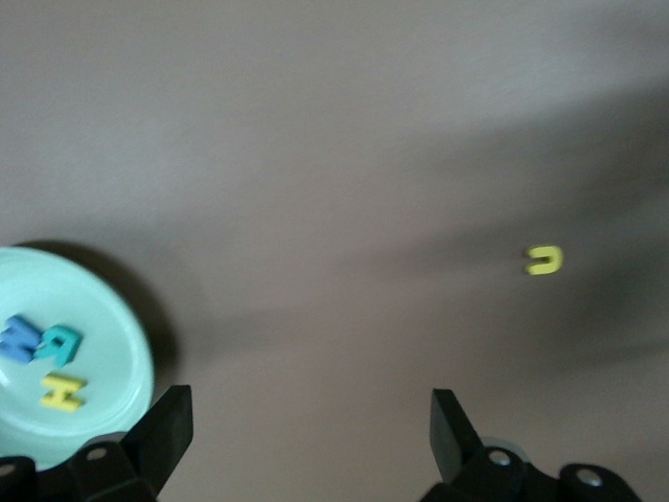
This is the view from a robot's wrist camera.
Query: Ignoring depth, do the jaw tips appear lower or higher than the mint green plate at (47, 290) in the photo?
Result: The jaw tips are lower in the photo.
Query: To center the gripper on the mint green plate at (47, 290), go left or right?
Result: Left, as far as I can tell.
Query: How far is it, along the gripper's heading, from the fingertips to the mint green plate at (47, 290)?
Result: Approx. 0.172 m.
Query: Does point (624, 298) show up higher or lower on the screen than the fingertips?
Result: Point (624, 298) is higher in the photo.
